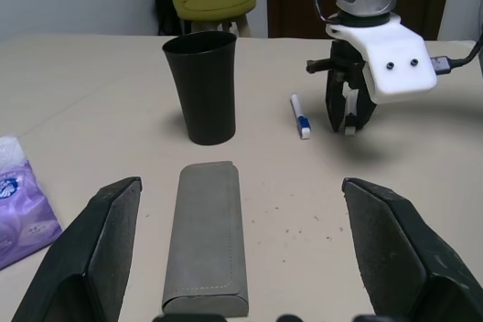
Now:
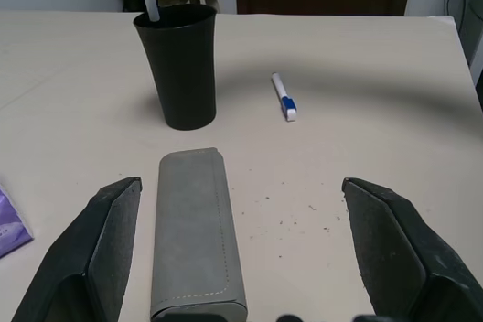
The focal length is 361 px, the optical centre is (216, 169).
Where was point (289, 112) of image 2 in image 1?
[304, 130]
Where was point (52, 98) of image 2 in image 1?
[89, 114]
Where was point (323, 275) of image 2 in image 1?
[321, 279]
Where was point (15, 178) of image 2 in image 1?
[53, 184]
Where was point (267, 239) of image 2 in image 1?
[273, 244]
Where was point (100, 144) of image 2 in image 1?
[129, 155]
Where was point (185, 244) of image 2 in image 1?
[196, 244]
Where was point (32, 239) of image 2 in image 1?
hidden
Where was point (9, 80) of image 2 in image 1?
[52, 97]
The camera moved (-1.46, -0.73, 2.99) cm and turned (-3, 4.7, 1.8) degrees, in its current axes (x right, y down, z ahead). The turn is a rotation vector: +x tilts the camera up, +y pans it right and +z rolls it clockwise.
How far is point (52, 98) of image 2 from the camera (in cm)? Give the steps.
Same point in image 1: (89, 114)
Lens distortion: small
With the camera's turn undone = (89, 114) rotated by (3, -4.7, -1.8) degrees = (51, 97)
Disparity in x = 51 - 52 = -1 px, too small to triangulate
Estimated depth ~ 50.4 cm
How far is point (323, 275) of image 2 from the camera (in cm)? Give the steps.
Same point in image 1: (321, 279)
Lens distortion: small
With the camera's turn undone = (321, 279) rotated by (3, -4.7, -1.8) degrees = (291, 254)
Disparity in x = 291 - 323 = -32 px
Pixels from centre = 291 - 216 = 75 px
Depth = (focal length * move right - pixels from centre * move ahead) / disparity = (361 * (-1.46) - 75 * 2.99) / (-32) = (-527.06 - 224.25) / (-32) = -751.31 / (-32) = 23.5 cm
